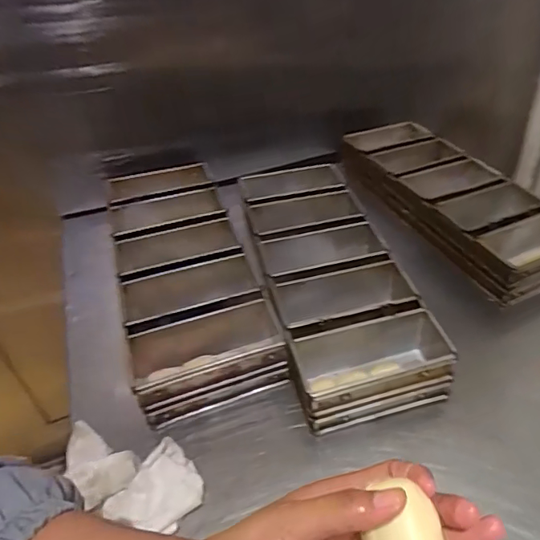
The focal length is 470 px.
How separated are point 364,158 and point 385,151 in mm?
52

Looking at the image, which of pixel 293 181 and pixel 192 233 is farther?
pixel 293 181

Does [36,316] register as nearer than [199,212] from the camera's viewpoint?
No

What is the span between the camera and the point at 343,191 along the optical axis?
0.958m

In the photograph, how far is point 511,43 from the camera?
1.432 metres

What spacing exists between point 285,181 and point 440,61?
0.838 meters

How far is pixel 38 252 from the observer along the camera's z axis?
1229mm

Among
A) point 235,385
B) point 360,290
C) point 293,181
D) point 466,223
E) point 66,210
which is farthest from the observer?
point 66,210

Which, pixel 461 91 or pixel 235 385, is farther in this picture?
pixel 461 91

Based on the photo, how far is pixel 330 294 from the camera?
0.762m

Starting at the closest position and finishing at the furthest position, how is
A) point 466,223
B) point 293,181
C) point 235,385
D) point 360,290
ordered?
point 235,385, point 360,290, point 466,223, point 293,181

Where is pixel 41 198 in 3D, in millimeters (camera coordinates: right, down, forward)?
(-500, -156, 1161)

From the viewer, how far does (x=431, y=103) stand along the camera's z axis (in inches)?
61.98

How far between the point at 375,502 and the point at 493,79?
1687 mm

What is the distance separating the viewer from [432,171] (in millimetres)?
997

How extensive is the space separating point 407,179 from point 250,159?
1.550 ft

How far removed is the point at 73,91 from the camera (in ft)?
3.365

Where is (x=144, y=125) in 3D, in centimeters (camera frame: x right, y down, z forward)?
(-28.0, -33.3, 117.4)

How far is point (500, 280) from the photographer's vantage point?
0.747 metres

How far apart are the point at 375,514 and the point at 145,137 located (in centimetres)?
112.7

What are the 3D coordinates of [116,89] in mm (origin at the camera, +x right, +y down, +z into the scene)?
(-297, -362, 1032)

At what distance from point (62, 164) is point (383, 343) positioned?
81.0cm

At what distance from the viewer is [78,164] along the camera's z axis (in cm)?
109.8
